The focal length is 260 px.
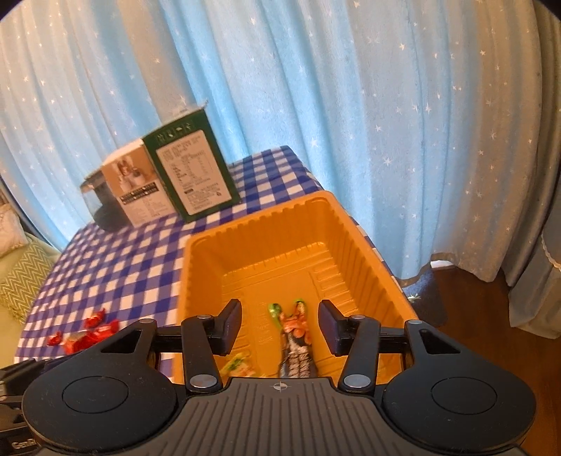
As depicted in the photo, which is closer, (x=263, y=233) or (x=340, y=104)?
(x=263, y=233)

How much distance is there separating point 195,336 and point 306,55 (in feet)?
2.488

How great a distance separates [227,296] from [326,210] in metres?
0.176

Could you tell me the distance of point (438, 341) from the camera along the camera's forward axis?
7.1 cm

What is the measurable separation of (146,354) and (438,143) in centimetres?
88.9

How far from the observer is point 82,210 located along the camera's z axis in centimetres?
97.5

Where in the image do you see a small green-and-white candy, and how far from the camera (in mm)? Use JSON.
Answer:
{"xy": [238, 365], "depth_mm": 255}

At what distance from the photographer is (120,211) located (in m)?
0.601

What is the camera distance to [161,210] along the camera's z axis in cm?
57.6

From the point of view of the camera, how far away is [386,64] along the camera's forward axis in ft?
1.750

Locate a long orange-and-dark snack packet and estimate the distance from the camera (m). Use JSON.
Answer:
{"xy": [296, 337], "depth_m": 0.248}

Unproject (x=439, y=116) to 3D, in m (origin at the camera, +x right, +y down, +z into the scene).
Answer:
(0.484, -0.384, 0.621)

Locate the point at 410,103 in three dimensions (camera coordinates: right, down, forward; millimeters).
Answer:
(364, -387, 588)

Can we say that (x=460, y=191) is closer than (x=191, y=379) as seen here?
No

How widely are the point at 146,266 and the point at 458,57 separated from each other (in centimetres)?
97.7

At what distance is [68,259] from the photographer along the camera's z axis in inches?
23.52

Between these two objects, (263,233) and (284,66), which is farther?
(284,66)

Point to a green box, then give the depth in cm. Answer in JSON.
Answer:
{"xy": [191, 171], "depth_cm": 45.8}

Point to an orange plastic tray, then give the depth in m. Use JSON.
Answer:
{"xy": [259, 241], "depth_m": 0.367}

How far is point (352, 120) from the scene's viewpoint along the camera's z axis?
0.677 meters

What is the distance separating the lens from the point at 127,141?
0.754m
